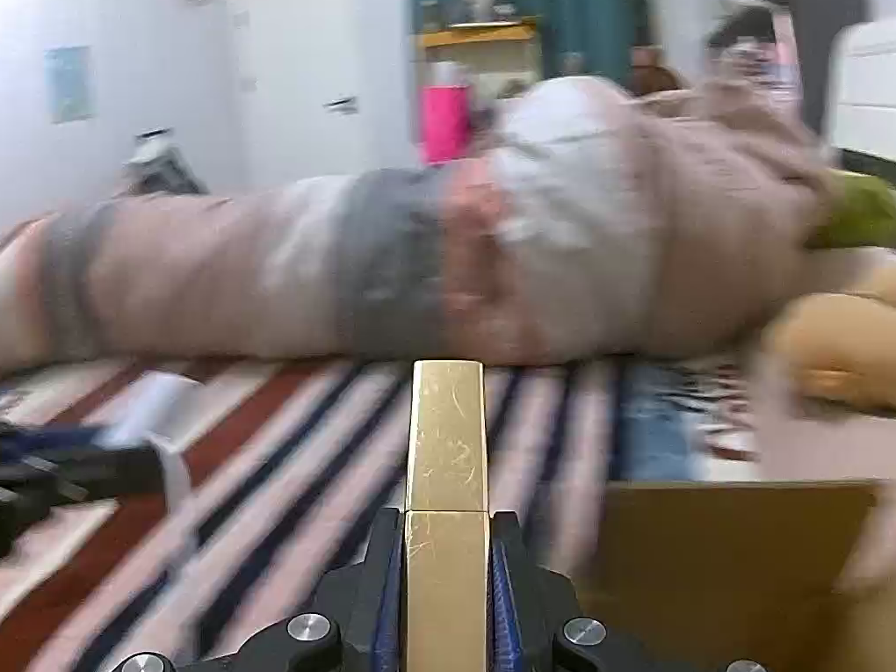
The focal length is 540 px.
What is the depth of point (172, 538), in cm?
43.3
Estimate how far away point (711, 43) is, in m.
2.024
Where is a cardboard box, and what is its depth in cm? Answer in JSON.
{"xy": [728, 564], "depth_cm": 20.2}
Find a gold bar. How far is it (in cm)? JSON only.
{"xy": [447, 546], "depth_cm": 10.5}
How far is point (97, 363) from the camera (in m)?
0.807
